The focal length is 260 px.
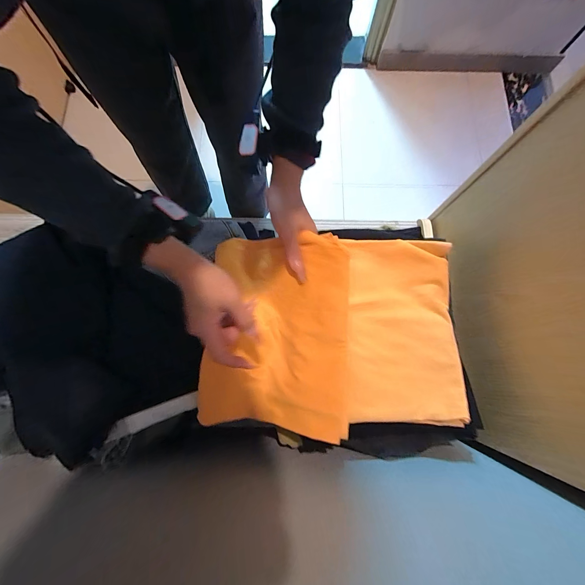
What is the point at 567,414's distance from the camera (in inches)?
11.19

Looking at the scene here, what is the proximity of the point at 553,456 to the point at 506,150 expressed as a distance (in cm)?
38.1

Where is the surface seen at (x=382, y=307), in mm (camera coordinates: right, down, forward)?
(131, 22, 381)

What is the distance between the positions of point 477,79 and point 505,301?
141.0cm

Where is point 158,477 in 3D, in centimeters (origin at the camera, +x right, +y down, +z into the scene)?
(-19.1, 26.3, 37.1)

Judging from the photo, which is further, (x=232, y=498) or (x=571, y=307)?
(x=232, y=498)

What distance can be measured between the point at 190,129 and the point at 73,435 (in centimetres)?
67.4

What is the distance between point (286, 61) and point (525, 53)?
1605mm

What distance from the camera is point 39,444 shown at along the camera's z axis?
34.1cm

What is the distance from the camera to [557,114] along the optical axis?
0.287 metres

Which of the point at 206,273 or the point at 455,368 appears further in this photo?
the point at 455,368

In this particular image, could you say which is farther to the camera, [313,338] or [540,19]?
[540,19]

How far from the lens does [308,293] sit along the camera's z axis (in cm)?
35.4

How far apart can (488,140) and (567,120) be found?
3.989 feet

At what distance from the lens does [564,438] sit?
28.1cm

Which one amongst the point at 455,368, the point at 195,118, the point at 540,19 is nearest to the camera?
the point at 455,368

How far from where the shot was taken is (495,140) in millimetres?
1182

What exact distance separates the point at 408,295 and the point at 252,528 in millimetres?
403

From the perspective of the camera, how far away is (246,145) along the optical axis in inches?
13.23

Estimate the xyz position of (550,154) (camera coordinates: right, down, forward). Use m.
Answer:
(0.296, -0.159, 0.299)

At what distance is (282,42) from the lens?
29.5 centimetres

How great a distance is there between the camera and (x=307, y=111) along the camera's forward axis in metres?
0.318

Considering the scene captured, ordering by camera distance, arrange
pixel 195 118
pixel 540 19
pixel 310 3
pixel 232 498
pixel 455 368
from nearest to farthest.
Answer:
pixel 310 3 → pixel 455 368 → pixel 232 498 → pixel 195 118 → pixel 540 19
